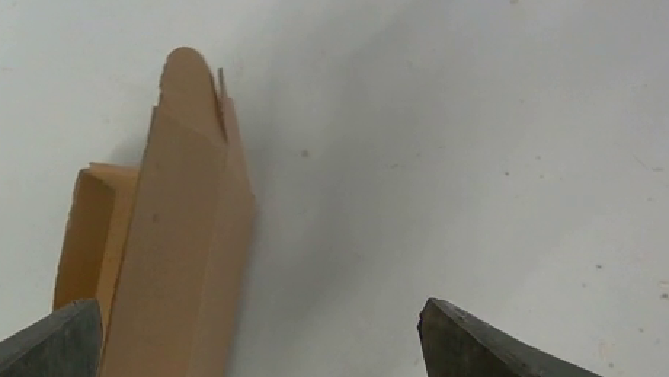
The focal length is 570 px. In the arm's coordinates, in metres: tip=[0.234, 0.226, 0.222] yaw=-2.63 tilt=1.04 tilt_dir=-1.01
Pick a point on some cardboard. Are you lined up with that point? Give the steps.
Cardboard: pixel (156, 242)
Going straight down, the gripper lands at: (293, 323)
Gap right in the picture ≈ -0.040 m
Gap up in the picture ≈ 0.026 m
Picture right, in the arm's axes = (cos(yaw), sin(yaw)) = (cos(-2.63), sin(-2.63)) = (-0.872, -0.490)
Picture up, in the arm's axes = (-sin(yaw), cos(yaw)) = (0.490, -0.872)
Move = gap right · picture right + gap up · picture up = -0.040 · (-0.872, -0.490) + 0.026 · (0.490, -0.872) = (0.048, -0.003) m
Goal = tip + move = (0.234, 0.226) + (0.048, -0.003) = (0.282, 0.223) m
Distance to move = √(0.048² + (-0.003)²) = 0.048 m
Lined up (within 0.02 m)? 0.048 ≥ 0.02, so no
